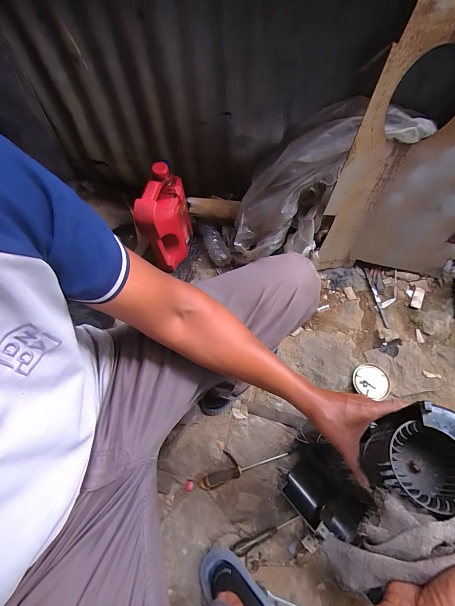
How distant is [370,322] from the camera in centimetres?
94.0

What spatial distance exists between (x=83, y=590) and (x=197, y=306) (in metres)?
0.36

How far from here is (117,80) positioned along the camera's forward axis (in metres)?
0.70

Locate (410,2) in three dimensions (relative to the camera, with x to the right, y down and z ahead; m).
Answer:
(0.308, -0.507, 0.486)

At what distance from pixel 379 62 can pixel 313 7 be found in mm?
187

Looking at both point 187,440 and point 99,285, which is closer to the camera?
point 99,285

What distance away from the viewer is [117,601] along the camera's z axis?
0.34 metres

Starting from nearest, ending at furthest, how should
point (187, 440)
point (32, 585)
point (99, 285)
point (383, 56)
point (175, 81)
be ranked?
point (99, 285), point (32, 585), point (383, 56), point (175, 81), point (187, 440)

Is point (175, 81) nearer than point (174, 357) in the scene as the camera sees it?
No

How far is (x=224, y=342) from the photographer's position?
0.40 metres

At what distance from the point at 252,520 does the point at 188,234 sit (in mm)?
838

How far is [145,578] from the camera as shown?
1.229ft

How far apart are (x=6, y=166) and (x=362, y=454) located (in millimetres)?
501

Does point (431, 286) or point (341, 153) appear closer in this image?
point (341, 153)

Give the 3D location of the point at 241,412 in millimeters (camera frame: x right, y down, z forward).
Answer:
(41, 315, 828)

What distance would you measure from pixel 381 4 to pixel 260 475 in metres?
1.03

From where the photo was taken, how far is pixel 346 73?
644 mm

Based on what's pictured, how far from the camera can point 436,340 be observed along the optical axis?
35.38 inches

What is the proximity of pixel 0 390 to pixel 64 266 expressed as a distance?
0.12 m

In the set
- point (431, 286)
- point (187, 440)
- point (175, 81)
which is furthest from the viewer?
point (431, 286)

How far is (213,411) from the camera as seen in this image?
2.627ft

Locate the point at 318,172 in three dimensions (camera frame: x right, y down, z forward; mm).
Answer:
(229, -328, 724)

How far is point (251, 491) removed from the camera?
761 mm
